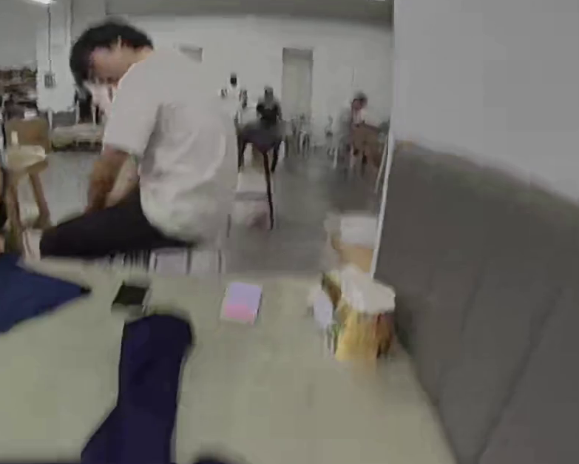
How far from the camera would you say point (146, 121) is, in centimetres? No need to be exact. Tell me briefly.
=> Point (146, 121) sits 104 cm from the camera.
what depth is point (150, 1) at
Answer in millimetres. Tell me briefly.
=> Point (150, 1) lies at roughly 7573 mm from the camera.
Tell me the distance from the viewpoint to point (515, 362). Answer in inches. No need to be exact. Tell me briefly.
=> Point (515, 362) lies at roughly 18 in from the camera.
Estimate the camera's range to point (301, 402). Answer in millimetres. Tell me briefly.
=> The depth of point (301, 402) is 603 mm.
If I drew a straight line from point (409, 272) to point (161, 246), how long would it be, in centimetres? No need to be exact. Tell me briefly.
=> The distance separating point (409, 272) and point (161, 246) is roughly 70 cm.
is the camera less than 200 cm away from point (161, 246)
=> yes
